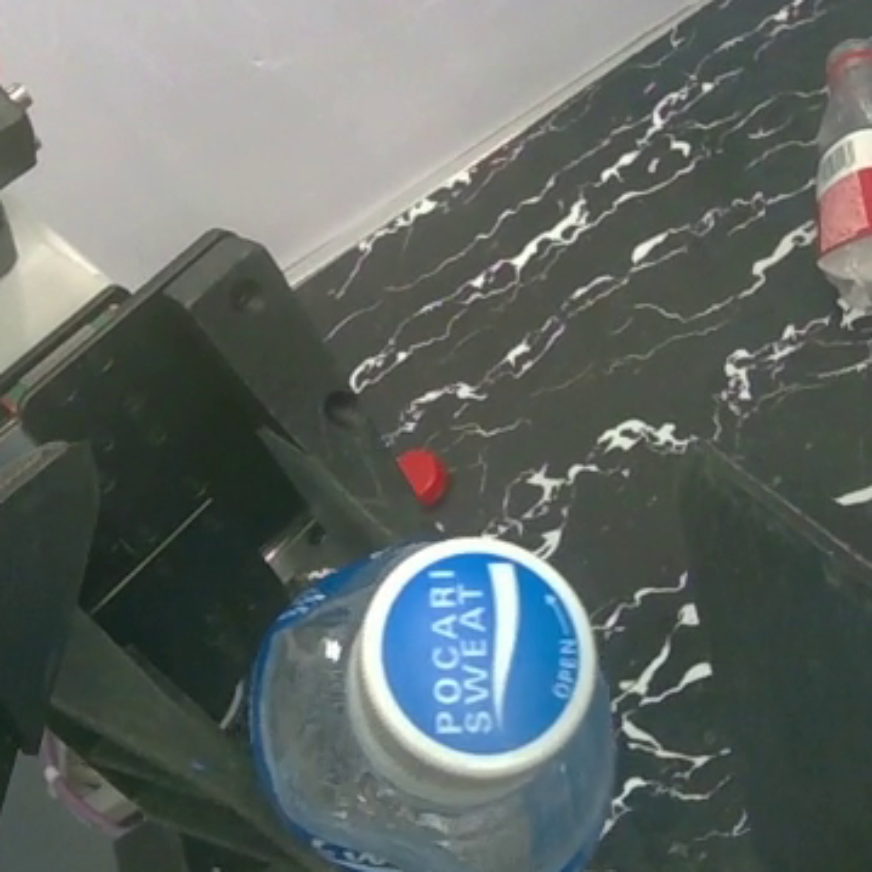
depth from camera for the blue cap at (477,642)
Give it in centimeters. 12.7 centimeters
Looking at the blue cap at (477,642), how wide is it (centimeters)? 2.9 centimeters
